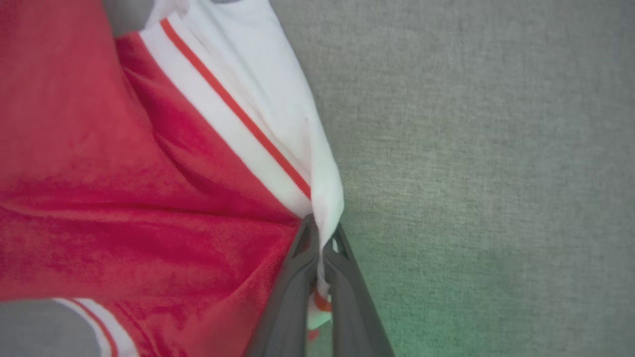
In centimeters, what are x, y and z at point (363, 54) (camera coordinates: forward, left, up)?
(10.8, -2.1, 5.5)

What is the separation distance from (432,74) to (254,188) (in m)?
0.092

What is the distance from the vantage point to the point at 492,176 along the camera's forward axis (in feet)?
0.336

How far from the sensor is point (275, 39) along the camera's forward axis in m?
0.101

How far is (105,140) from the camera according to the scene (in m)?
0.099

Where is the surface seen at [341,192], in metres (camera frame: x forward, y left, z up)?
(0.091, -0.009, -0.006)

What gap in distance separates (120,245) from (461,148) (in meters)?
0.148

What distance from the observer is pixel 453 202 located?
0.101 m

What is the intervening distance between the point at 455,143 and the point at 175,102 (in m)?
0.119

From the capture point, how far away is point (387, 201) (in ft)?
0.334

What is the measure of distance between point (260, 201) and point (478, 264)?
93 millimetres

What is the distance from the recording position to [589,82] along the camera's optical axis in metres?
0.109

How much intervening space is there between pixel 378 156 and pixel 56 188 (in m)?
0.137

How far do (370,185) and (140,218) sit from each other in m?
0.095

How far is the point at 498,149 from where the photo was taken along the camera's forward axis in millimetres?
103

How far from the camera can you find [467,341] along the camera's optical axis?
0.098 meters

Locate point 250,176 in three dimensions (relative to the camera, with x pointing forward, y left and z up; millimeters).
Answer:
(97, 26, 0)

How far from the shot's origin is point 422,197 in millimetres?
102
